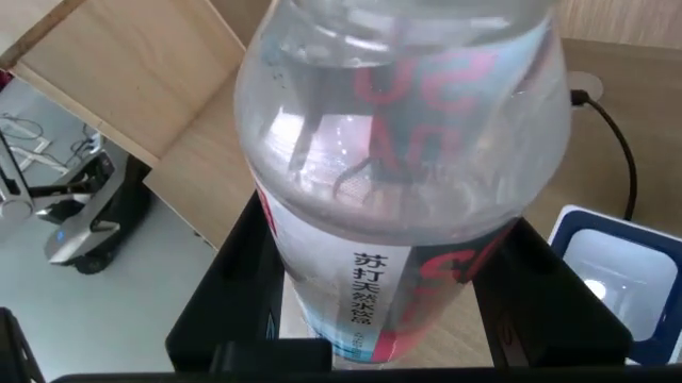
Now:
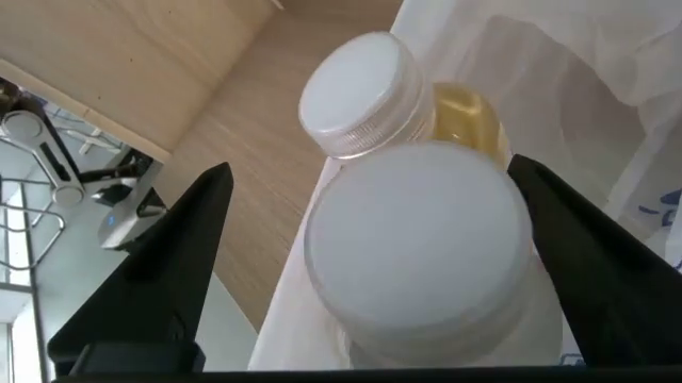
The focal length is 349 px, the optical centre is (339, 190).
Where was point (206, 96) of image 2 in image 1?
[191, 116]
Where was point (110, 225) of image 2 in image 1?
[59, 240]
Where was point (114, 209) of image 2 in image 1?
[63, 225]
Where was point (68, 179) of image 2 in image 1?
[18, 193]
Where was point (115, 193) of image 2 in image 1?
[65, 208]
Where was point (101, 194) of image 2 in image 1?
[49, 210]
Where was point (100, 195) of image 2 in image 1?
[47, 211]
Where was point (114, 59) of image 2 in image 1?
[126, 86]
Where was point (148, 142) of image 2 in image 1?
[143, 150]
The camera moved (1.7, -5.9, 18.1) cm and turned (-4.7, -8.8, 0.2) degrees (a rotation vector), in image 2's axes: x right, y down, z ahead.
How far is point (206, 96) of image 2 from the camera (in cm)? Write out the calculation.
In image 1: (191, 116)
Lens distortion: small
Corrected for the turn = (191, 116) rotated by (4.7, 8.8, -0.2) degrees = (248, 90)
Disparity in x = 248 - 206 = 42 px
Pixels from centre = 248 - 339 = -91 px
Depth = (focal length * move right - pixels from centre * move ahead) / disparity = (349 * 1.7 - (-91) * 18.1) / 42 = (593.3 - (-1647.1)) / 42 = 2240.4 / 42 = 53.3 cm
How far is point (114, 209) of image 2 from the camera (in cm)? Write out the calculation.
In image 1: (63, 225)
Lens distortion: small
Corrected for the turn = (63, 225) rotated by (4.7, 8.8, -0.2) degrees = (142, 195)
Disparity in x = 142 - 114 = 28 px
Pixels from centre = 142 - 339 = -197 px
Depth = (focal length * move right - pixels from centre * move ahead) / disparity = (349 * 1.7 - (-197) * 18.1) / 28 = (593.3 - (-3565.7)) / 28 = 4159 / 28 = 148.5 cm
